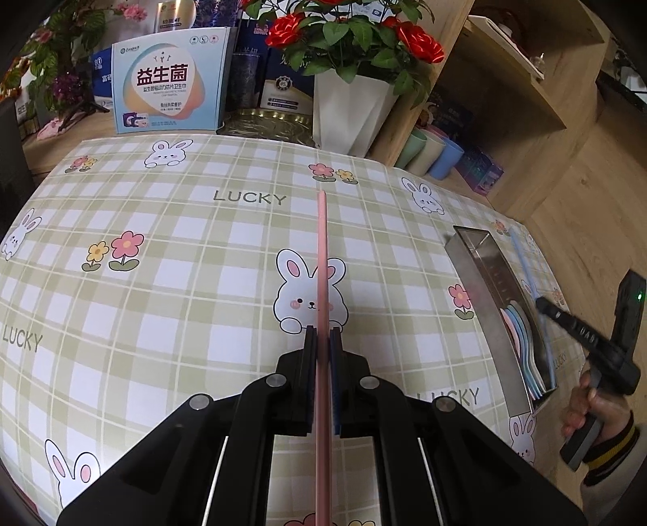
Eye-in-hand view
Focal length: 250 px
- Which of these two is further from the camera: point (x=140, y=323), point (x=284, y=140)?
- Point (x=284, y=140).
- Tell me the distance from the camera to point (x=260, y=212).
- 11 inches.
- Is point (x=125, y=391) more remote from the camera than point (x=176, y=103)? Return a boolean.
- False
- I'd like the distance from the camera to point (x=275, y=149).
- 15 inches.
